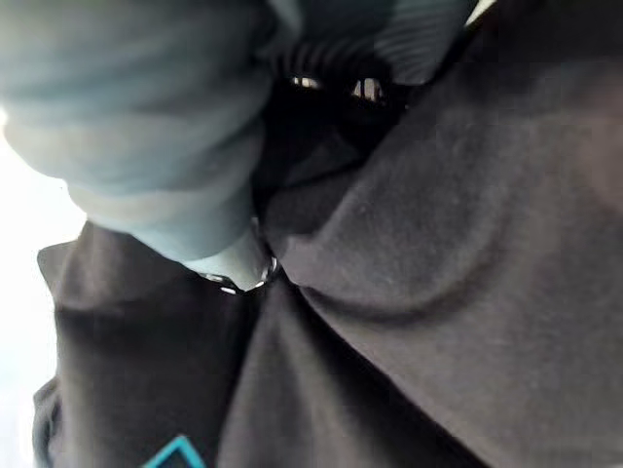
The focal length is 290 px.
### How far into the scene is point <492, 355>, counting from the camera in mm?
~64 millimetres

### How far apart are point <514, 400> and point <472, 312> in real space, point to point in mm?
~19 millimetres

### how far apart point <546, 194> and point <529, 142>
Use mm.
~12 millimetres

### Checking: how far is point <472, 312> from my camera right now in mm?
~67 millimetres

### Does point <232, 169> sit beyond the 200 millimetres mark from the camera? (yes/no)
no

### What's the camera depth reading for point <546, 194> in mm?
~61 millimetres

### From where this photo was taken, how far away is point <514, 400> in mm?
~62 millimetres

